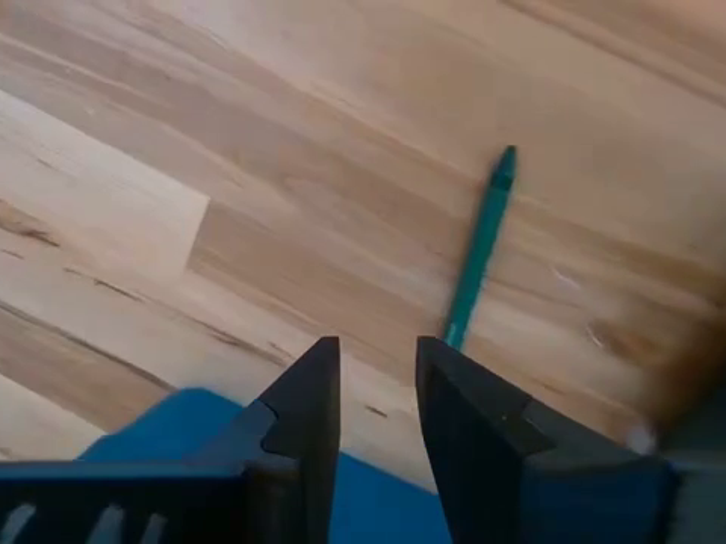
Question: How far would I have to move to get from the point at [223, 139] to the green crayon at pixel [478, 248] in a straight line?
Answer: 9.8 cm

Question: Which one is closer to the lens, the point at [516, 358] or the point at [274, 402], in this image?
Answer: the point at [274, 402]

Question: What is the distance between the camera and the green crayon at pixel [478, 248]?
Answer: 17.1 cm

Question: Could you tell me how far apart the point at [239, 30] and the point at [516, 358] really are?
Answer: 15.1 cm

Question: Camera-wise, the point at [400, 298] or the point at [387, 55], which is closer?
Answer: the point at [387, 55]

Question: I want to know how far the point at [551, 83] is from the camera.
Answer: 15.4 cm

